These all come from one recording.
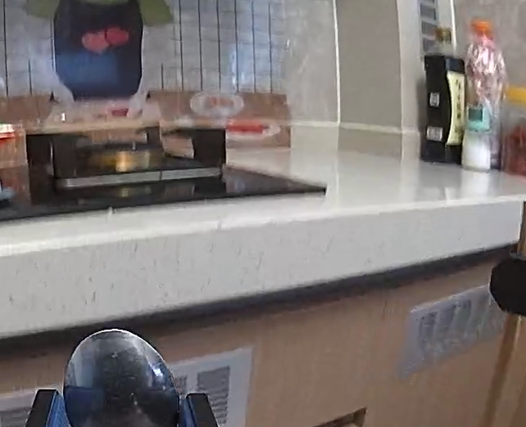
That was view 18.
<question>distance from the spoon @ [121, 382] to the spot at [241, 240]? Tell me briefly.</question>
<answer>Straight-line distance, the spoon @ [121, 382] to the spot at [241, 240]: 8.8 in.</answer>
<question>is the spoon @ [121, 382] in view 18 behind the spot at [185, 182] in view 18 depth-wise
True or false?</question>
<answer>false</answer>
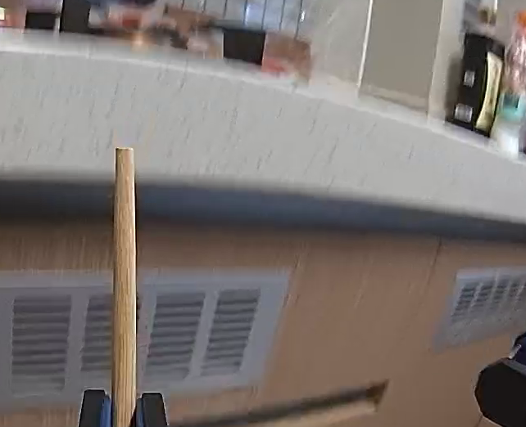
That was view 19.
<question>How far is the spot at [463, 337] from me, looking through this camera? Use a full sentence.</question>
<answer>The depth of the spot at [463, 337] is 18.5 in.</answer>
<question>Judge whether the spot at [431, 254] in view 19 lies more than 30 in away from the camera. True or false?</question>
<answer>false</answer>
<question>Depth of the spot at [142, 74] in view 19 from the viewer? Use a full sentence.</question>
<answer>Measured from the camera, the spot at [142, 74] in view 19 is 7.6 in away.</answer>
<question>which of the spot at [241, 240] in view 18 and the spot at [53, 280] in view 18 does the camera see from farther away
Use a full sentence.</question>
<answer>Looking at the spot at [241, 240] in view 18 and the spot at [53, 280] in view 18, the one further back is the spot at [241, 240] in view 18.</answer>
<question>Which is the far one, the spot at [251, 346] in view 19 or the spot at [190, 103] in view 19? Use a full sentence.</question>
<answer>Of the pair the spot at [251, 346] in view 19 and the spot at [190, 103] in view 19, the one farther out is the spot at [251, 346] in view 19.</answer>
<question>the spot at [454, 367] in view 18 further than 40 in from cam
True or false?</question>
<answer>false</answer>
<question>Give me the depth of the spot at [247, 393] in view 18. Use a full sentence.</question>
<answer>Seen from the camera, the spot at [247, 393] in view 18 lies at a depth of 15.7 in.</answer>
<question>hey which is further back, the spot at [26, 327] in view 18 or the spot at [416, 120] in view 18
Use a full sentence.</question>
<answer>Between the spot at [26, 327] in view 18 and the spot at [416, 120] in view 18, the more distant from the lens is the spot at [416, 120] in view 18.</answer>
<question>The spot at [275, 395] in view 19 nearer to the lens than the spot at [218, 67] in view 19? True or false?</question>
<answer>false</answer>
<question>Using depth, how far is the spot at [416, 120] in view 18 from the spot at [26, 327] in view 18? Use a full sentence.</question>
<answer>The distance from the spot at [416, 120] in view 18 to the spot at [26, 327] in view 18 is 35.7 in.</answer>
